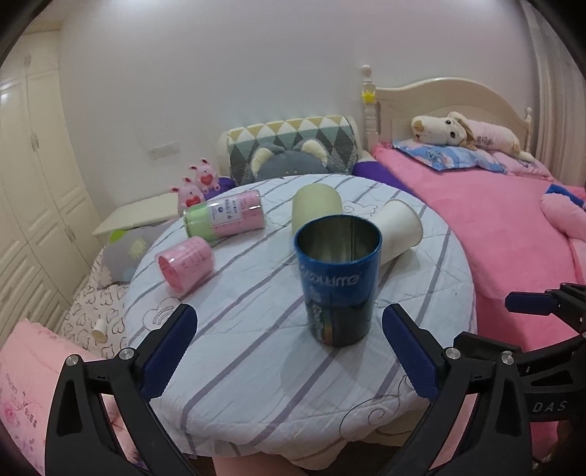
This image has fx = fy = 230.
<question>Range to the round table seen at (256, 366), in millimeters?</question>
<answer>189 millimeters</answer>
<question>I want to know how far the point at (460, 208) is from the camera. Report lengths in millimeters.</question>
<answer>606 millimeters</answer>
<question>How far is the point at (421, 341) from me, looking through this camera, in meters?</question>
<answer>0.073 meters</answer>
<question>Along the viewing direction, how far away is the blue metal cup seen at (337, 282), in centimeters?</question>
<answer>14.6 centimeters</answer>
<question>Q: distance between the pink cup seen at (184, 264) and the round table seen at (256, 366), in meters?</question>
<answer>0.149 meters</answer>
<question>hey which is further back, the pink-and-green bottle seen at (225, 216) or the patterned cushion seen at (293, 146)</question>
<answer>the patterned cushion</answer>
